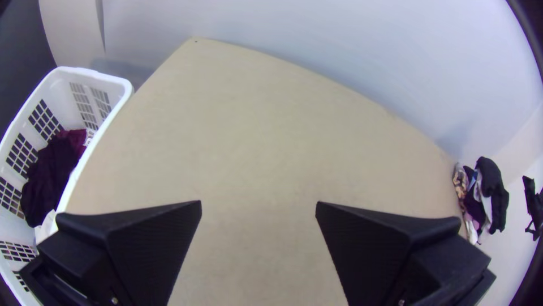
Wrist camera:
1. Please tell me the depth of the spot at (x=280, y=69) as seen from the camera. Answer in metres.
It's about 0.428 metres away.
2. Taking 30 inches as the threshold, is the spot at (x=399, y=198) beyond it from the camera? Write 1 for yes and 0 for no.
0
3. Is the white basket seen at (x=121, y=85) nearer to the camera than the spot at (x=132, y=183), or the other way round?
The spot at (x=132, y=183) is closest.
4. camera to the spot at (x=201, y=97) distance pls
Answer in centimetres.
33.1 centimetres, roughly.
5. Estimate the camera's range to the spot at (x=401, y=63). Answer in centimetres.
Close to 37.3 centimetres.
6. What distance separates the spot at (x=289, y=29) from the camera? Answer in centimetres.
I'd estimate 39.1 centimetres.
